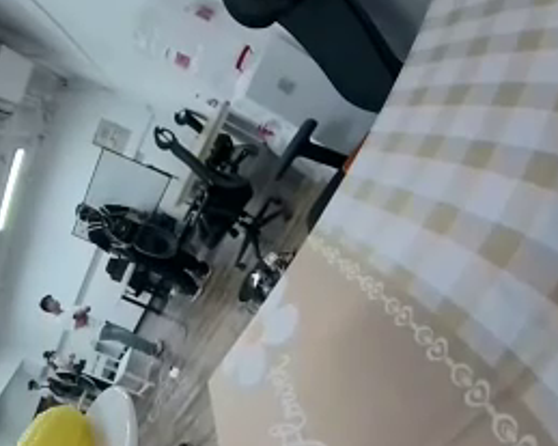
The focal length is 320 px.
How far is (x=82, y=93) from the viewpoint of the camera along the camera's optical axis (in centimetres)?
373.0

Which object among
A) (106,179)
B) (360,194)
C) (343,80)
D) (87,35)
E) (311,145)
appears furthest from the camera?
(106,179)

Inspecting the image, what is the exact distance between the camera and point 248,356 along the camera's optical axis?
1.510 ft

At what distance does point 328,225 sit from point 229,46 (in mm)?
1027

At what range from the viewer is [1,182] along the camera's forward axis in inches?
120.96

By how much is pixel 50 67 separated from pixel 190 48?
3186mm

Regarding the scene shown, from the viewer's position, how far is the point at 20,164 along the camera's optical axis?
3.076 metres

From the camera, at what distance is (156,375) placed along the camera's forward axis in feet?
10.057

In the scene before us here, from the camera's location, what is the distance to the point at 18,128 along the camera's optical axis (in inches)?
119.23

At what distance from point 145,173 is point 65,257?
1748 mm

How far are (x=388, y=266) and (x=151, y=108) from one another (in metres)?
4.288

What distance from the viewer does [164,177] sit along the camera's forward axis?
339.7 cm

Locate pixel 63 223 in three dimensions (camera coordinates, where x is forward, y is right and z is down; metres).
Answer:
(3.698, -2.704, -0.160)

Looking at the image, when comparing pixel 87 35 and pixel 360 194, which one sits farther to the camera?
pixel 87 35

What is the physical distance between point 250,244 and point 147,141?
2.361m

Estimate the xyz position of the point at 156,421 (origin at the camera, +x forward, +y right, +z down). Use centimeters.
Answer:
(240.6, -97.1, 174.6)

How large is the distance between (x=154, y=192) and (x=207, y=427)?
2489mm

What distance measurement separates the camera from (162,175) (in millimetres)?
3384

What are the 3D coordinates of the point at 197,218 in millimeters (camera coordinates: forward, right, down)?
(2310, -551, -44)

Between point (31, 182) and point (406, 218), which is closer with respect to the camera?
point (406, 218)

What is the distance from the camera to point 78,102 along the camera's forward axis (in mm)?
3717

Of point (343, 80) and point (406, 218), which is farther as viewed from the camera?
point (343, 80)

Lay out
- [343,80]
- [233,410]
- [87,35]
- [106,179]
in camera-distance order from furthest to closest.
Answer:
[106,179] → [87,35] → [343,80] → [233,410]
